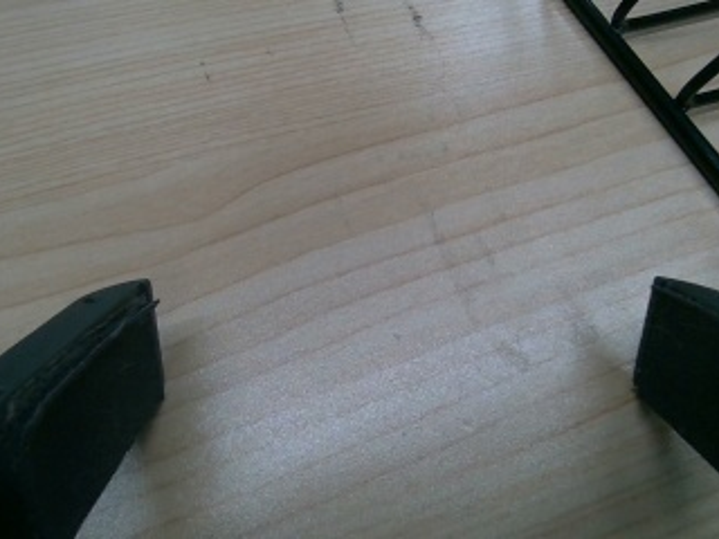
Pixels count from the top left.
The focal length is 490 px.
Give the pixel coordinates of a rack. (693, 133)
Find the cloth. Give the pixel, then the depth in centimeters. not in this picture
